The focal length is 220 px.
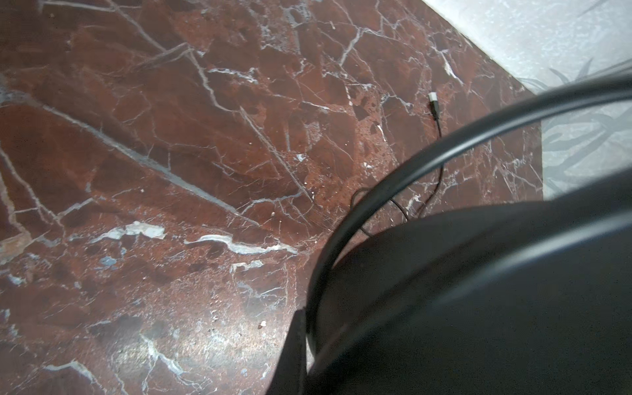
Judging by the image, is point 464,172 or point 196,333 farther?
point 464,172

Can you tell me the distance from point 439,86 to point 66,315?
2.002 ft

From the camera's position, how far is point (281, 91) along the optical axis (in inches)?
11.49

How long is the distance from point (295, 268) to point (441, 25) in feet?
1.79

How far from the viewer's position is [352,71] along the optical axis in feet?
1.14

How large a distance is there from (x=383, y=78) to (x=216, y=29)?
0.856ft

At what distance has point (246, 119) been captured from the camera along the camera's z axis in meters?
0.27

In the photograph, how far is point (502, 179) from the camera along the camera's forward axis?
0.53 meters

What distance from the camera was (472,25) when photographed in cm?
51.5

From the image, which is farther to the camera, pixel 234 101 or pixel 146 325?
pixel 234 101

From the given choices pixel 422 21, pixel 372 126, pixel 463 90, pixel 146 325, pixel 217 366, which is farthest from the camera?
pixel 463 90

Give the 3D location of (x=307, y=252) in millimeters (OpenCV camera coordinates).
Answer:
(-9, 69, 291)

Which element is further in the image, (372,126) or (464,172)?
(464,172)

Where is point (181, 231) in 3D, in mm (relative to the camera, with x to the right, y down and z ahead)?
(-138, 34, 230)

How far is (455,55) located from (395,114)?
243 millimetres

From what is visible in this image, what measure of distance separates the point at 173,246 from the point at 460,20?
696 millimetres

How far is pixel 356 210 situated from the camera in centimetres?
7.2

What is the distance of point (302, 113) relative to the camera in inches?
11.90

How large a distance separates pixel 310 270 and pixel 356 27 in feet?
1.18

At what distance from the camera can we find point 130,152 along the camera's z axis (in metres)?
0.22

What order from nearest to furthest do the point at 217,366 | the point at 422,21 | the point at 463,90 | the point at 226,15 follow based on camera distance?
the point at 217,366 < the point at 226,15 < the point at 422,21 < the point at 463,90

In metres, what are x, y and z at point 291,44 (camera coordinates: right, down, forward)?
(-0.032, -0.195, 0.303)

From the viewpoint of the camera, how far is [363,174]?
342 millimetres
